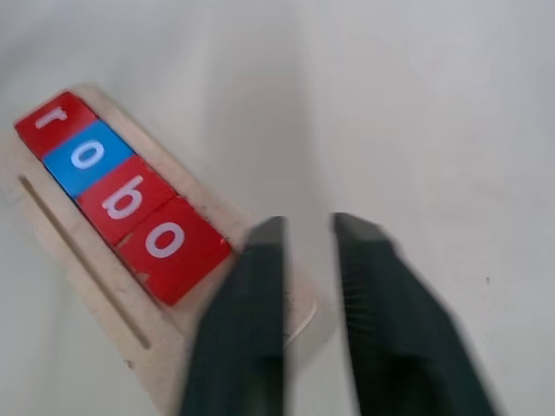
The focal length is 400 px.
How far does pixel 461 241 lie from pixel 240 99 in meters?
0.122

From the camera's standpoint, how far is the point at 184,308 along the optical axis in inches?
5.89

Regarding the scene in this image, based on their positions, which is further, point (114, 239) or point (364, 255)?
point (114, 239)

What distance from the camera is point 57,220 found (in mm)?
181

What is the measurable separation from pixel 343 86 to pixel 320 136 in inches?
1.32

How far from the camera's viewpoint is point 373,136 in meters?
0.177

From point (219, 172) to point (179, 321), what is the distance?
64mm

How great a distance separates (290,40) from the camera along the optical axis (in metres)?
0.221

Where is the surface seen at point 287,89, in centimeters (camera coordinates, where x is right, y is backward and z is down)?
(0.5, -20.1, -6.0)

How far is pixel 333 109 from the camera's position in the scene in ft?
0.621

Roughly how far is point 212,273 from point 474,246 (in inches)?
3.82

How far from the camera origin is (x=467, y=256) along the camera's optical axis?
0.143 meters

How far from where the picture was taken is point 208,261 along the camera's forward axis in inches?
6.06

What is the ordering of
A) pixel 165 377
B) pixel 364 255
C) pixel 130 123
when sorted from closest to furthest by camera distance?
pixel 364 255
pixel 165 377
pixel 130 123

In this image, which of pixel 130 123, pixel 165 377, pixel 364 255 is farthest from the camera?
pixel 130 123

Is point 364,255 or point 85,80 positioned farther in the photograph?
point 85,80

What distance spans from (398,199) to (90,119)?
152 millimetres

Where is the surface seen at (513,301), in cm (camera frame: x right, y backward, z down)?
(7.9, -13.2, 3.1)

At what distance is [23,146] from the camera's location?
0.682 feet

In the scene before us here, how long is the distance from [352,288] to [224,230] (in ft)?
0.291

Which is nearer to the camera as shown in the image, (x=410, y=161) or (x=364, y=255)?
(x=364, y=255)

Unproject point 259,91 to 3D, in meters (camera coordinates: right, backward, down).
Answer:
(-0.009, -0.203, -0.060)

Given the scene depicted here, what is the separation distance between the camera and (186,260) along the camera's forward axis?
0.155 m
